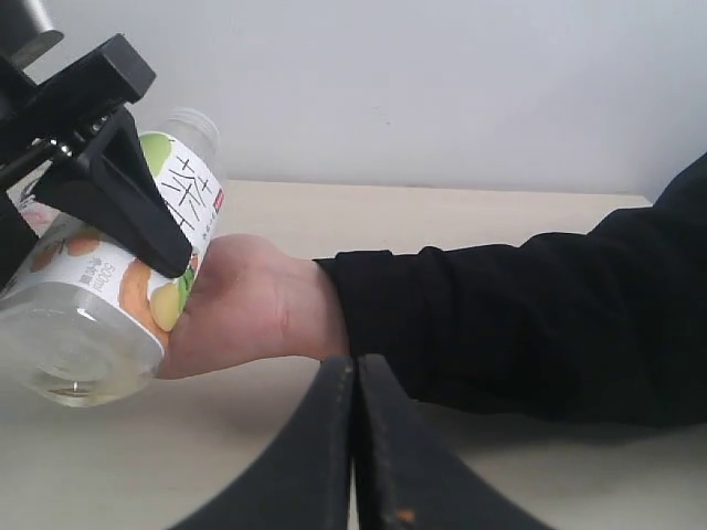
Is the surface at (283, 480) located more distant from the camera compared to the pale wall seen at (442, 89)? nope
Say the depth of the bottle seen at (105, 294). 0.196 m
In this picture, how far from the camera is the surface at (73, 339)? 0.195 m
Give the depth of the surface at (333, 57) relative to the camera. 0.591 m
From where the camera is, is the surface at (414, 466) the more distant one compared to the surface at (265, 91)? nope
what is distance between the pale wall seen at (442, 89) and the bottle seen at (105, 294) 0.501 m
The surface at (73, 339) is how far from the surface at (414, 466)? 0.161 m
